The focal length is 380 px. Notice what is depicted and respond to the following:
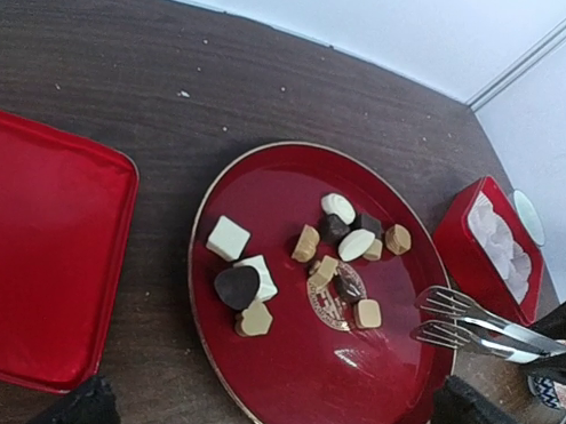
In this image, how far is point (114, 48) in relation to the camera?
1.128ft

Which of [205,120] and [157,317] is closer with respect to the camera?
[157,317]

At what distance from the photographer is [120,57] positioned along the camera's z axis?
0.343 metres

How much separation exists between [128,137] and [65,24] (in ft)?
0.529

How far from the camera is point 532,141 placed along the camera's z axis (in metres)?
0.771

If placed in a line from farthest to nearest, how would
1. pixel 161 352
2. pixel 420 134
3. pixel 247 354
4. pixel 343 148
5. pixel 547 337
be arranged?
1. pixel 420 134
2. pixel 343 148
3. pixel 547 337
4. pixel 247 354
5. pixel 161 352

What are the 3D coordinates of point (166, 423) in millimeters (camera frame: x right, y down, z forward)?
(-76, 140, 221)

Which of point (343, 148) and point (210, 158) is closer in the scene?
point (210, 158)

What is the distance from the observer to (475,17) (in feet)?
2.050

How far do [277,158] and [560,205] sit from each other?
0.711 meters

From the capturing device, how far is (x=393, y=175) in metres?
0.498

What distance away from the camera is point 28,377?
0.610ft

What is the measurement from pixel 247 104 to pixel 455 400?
0.374 m

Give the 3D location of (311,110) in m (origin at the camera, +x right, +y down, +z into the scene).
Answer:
(0.036, -0.127, 0.468)

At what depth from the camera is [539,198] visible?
2.475 feet

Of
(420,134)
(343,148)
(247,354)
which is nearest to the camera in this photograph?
(247,354)

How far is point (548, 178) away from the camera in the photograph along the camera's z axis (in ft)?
2.417

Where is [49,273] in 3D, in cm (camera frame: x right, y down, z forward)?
(-15.5, 4.2, 22.2)

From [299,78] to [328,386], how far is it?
1.231ft

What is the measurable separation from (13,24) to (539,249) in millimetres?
794

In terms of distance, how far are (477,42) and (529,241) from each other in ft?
1.412

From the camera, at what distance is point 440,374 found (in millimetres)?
350
